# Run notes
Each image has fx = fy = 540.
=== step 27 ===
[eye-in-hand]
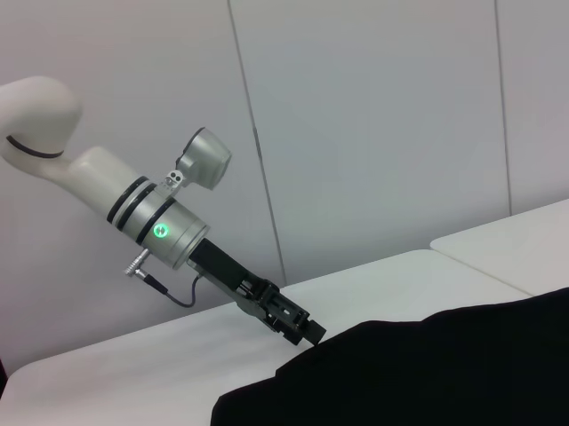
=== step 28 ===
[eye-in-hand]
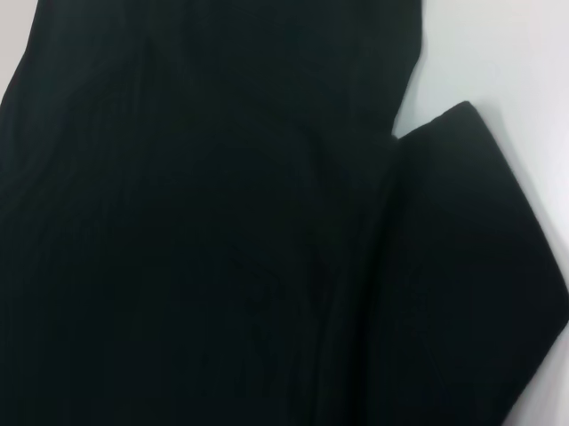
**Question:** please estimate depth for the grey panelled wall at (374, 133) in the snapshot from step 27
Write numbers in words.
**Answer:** Eighty centimetres.

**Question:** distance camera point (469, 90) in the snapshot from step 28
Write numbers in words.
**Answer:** Twenty-six centimetres.

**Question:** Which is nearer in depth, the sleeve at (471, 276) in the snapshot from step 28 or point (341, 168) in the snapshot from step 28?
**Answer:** The sleeve at (471, 276) in the snapshot from step 28.

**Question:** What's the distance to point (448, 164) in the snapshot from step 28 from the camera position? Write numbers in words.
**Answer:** Twenty-five centimetres.

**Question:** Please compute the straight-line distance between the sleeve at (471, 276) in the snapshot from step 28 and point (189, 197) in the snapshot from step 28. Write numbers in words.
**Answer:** Nineteen centimetres.

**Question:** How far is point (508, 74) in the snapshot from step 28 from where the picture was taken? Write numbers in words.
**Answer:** Twenty-five centimetres.

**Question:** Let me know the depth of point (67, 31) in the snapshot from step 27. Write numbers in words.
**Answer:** Sixty-eight centimetres.

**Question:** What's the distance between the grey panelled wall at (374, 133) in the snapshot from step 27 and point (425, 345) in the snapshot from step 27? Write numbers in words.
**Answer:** Thirty-seven centimetres.

